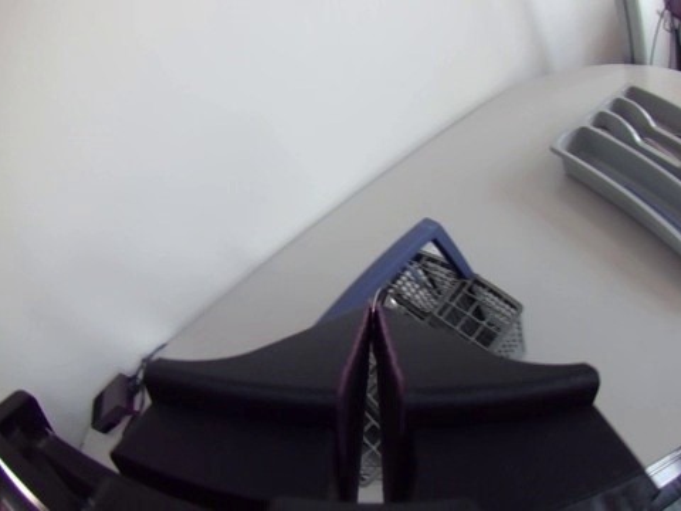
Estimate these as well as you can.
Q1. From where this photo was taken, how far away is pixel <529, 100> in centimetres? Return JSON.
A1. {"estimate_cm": 57.8}

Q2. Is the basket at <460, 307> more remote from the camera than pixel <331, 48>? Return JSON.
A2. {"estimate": false}

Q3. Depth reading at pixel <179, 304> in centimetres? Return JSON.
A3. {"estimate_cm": 74.1}

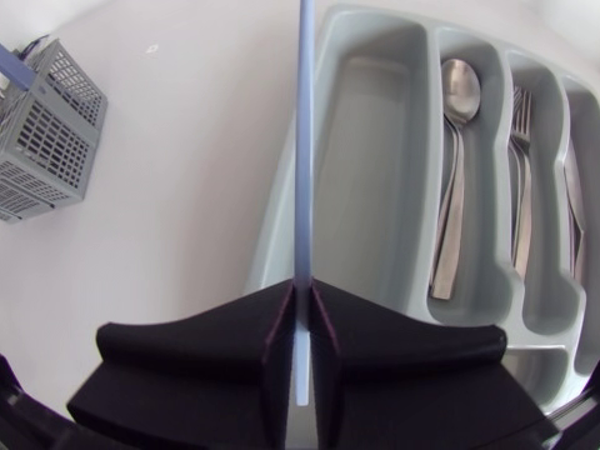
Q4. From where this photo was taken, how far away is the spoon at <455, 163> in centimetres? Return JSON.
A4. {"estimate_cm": 18.9}

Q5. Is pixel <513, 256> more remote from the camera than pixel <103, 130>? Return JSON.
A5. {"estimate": false}

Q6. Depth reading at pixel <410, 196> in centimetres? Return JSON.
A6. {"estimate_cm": 16.9}

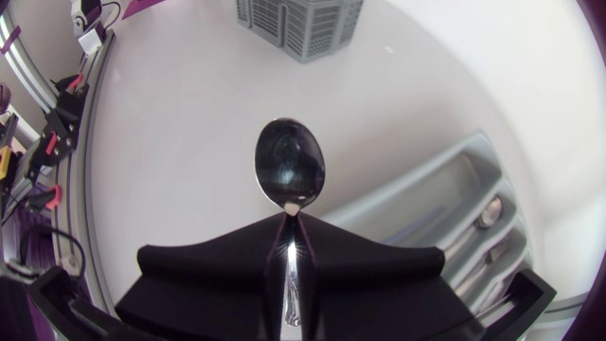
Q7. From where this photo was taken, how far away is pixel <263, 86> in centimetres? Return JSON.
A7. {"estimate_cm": 31.1}

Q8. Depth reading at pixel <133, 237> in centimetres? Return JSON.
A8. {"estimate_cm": 19.9}

